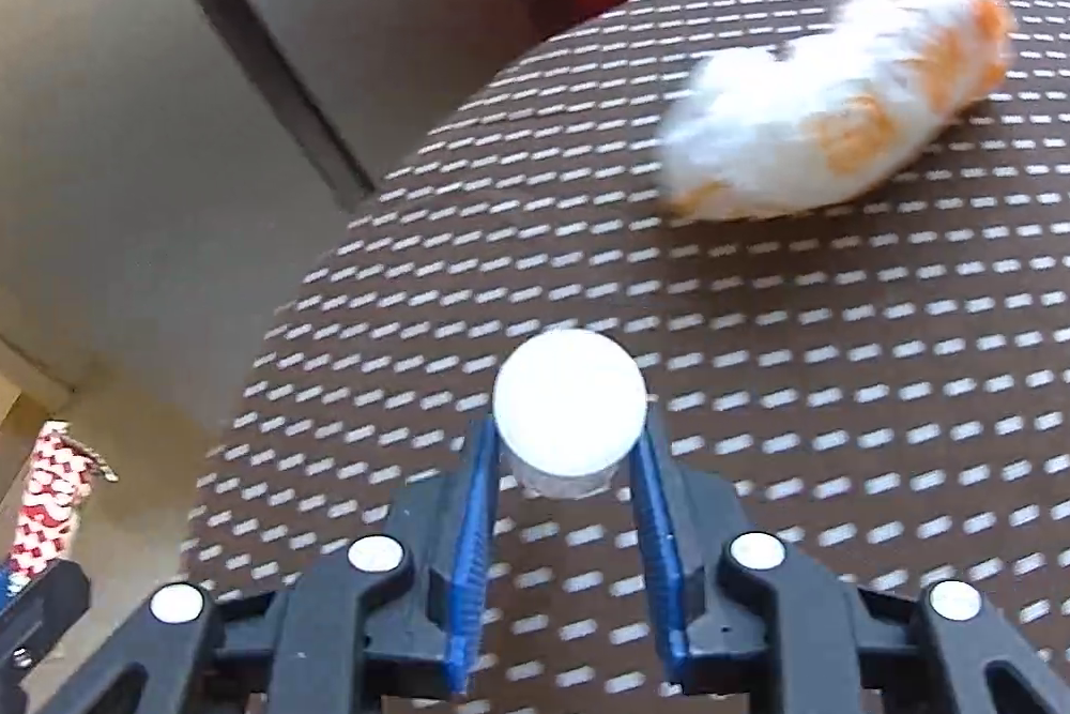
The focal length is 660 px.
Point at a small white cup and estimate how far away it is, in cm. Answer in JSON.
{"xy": [569, 424], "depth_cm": 10.6}
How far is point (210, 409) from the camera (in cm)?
85.5
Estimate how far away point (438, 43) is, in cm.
97.3
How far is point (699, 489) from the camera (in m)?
0.10
